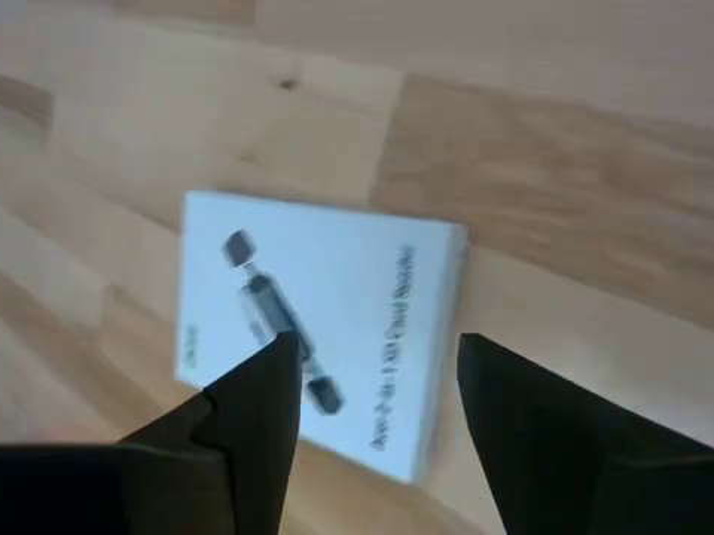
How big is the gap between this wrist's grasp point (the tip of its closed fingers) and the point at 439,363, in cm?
4.4

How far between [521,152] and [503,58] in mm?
28

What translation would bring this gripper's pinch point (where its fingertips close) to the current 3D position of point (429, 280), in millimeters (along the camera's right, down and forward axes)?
(15, -16, 35)

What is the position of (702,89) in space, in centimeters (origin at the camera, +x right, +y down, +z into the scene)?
(8.5, -4.4, 12.1)

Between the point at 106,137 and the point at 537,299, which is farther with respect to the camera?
the point at 106,137

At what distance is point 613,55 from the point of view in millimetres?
130

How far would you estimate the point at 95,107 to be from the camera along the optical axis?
25.6 cm

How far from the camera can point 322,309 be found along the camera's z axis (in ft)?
0.54

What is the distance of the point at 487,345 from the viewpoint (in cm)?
9.8

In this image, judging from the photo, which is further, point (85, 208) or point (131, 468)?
point (85, 208)

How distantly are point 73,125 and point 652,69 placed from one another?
0.915ft

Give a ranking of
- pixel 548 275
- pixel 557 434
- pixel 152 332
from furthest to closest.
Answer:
pixel 152 332 → pixel 548 275 → pixel 557 434

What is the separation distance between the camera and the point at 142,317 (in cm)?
24.7

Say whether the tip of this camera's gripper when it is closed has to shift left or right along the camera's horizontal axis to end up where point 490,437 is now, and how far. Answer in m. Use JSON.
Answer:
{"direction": "right", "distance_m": 0.018}

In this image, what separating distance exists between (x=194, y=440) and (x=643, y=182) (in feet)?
0.41

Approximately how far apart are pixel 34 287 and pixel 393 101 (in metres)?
0.28

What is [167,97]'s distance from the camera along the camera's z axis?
224mm

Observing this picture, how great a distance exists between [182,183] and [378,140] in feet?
0.34

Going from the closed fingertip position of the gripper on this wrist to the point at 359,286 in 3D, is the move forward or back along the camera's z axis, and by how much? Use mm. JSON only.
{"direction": "forward", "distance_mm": 46}

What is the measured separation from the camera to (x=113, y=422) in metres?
0.27

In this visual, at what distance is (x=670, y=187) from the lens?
0.12 m

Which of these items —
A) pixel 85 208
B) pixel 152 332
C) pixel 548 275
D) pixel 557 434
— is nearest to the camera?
pixel 557 434

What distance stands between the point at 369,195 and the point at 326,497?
12.0 cm

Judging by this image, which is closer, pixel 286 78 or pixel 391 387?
pixel 391 387

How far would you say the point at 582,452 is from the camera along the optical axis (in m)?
0.06

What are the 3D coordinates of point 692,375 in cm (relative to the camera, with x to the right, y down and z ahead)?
(8.6, 2.8, 12.5)

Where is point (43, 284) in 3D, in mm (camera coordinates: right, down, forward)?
(-202, 11, 301)
